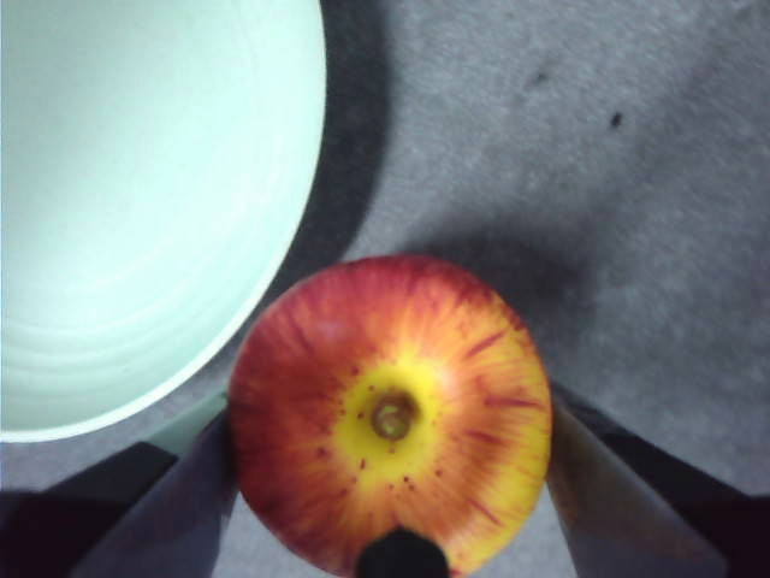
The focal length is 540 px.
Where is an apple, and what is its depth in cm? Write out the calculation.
Position in the image: (389, 408)
Endpoints: (229, 415), (550, 415)
Size in the image = 550 - 229 = 321 px
Actual size ~ 6.3 cm
Distance from the camera = focal length * actual size / size in the image = 540 * 6.3 / 321 = 10.6 cm
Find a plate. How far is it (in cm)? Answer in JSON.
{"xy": [161, 121], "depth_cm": 17.7}
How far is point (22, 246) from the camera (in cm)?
18.7
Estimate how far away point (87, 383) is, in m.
0.174
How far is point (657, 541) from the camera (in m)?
0.082
